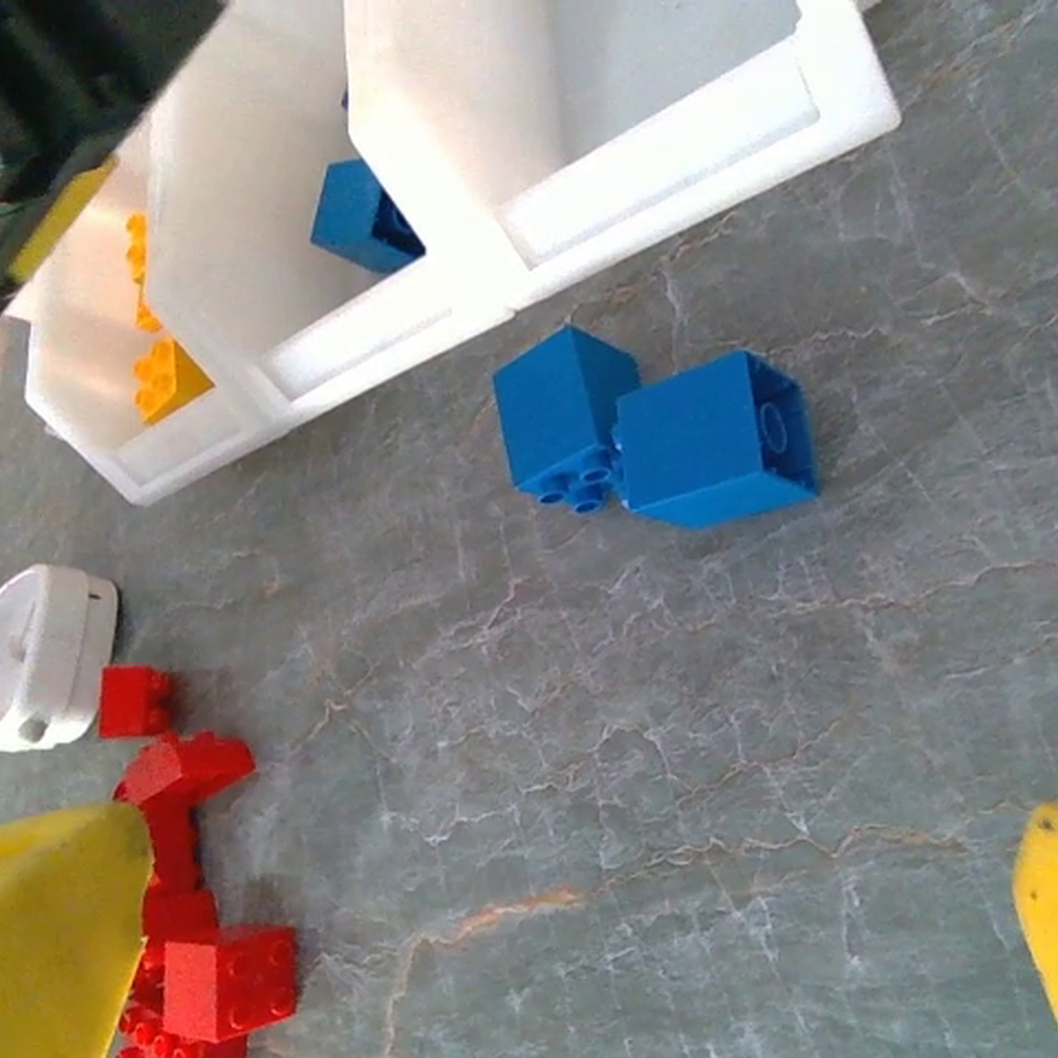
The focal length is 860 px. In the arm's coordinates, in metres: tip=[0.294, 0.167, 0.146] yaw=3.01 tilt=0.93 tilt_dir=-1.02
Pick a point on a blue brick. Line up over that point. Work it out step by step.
Blue brick: at (717, 446)
Going straight down, the gripper lands at: (962, 778)
Offset right in the picture ~ -0.039 m
Offset up in the picture ~ 0.076 m
Picture right, in the arm's axes = (cos(yaw), sin(yaw)) = (cos(3.01), sin(3.01)) = (-0.991, 0.131)
Picture up, in the arm's axes = (-sin(yaw), cos(yaw)) = (-0.131, -0.991)
Move = offset right * picture right + offset up * picture up = -0.039 * (-0.991, 0.131) + 0.076 * (-0.131, -0.991) = (0.029, -0.080) m
Target = tip + move = (0.294, 0.167) + (0.029, -0.080) = (0.323, 0.087) m
Distance to move = sqrt(0.029**2 + (-0.080)**2) = 0.085 m
Lined up before the move (within 0.02 m)? 0.085 >= 0.02, so no
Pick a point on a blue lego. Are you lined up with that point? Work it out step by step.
Blue lego: at (556, 395)
Going straight down, the gripper lands at: (962, 778)
Offset right in the picture ~ -0.089 m
Offset up in the picture ~ 0.101 m
Picture right, in the arm's axes = (cos(yaw), sin(yaw)) = (cos(3.01), sin(3.01)) = (-0.991, 0.131)
Picture up, in the arm's axes = (-sin(yaw), cos(yaw)) = (-0.131, -0.991)
Move = offset right * picture right + offset up * picture up = -0.089 * (-0.991, 0.131) + 0.101 * (-0.131, -0.991) = (0.075, -0.112) m
Target = tip + move = (0.294, 0.167) + (0.075, -0.112) = (0.369, 0.055) m
Distance to move = sqrt(0.075**2 + (-0.112)**2) = 0.135 m
Lined up (within 0.02 m)? 0.135 >= 0.02, so no
